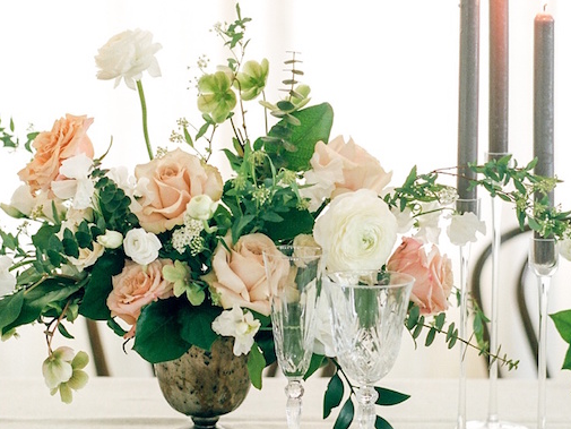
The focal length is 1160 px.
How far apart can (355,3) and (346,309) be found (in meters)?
1.63

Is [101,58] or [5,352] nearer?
[101,58]

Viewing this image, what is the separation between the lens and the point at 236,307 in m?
1.25

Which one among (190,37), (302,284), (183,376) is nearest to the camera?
(302,284)

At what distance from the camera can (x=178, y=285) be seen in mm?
1266

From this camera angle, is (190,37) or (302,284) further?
(190,37)

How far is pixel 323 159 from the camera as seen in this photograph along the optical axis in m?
1.33

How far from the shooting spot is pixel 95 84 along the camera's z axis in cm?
266

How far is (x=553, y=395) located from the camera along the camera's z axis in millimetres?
1703

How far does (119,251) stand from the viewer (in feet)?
4.35

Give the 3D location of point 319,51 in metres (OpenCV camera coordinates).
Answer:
(0.08, -0.38, 2.69)

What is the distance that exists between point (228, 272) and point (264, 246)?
50 mm

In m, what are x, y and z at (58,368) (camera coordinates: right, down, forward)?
(-0.26, 0.17, 1.30)

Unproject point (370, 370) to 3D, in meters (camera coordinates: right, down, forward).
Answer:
(0.09, 0.16, 1.18)

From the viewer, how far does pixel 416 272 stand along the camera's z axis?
4.43 ft

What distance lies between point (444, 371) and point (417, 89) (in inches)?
25.7

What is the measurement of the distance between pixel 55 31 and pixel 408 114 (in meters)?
0.84

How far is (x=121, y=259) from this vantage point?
132cm

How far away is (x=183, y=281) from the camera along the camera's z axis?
1.27 m

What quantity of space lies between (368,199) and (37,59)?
1595mm

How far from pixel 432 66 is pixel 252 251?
150cm

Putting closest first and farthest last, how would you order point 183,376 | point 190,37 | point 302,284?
point 302,284 → point 183,376 → point 190,37

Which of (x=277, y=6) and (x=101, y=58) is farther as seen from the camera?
(x=277, y=6)
